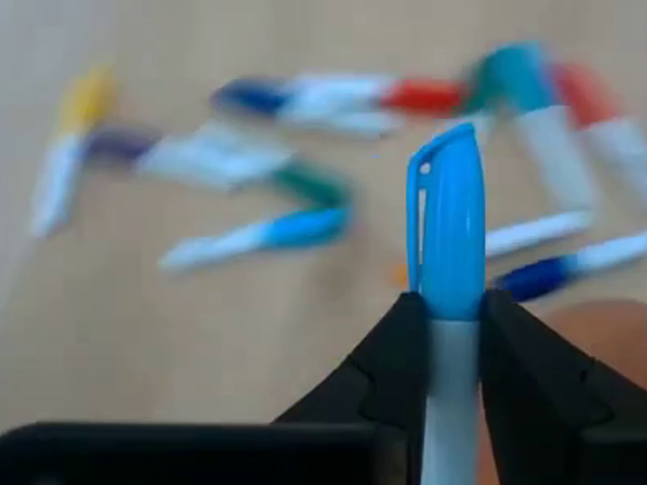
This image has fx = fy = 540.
Question: If a text caption were centered exactly between the yellow cap at (91,94) and the blue-capped marker at (304,228), on which side of the caption would the blue-capped marker at (304,228) be: right or left?
Answer: right

Question: If I poke the yellow cap at (91,94) on its right side, will it slide toward the centre of the photo?
Answer: no

